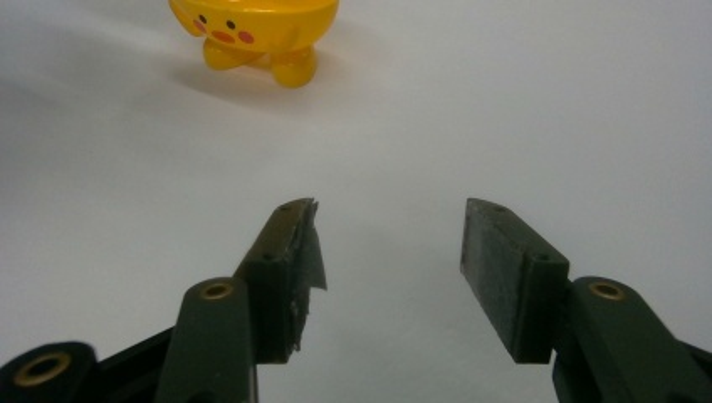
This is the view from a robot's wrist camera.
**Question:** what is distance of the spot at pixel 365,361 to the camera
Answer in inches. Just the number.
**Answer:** 6.2

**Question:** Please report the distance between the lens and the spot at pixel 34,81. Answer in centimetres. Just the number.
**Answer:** 27.0

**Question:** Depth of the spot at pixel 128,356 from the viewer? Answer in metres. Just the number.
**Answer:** 0.063

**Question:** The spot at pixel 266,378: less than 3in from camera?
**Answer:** No

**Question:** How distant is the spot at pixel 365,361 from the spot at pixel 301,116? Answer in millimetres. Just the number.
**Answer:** 156

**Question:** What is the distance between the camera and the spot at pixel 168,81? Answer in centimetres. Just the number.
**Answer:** 26.6

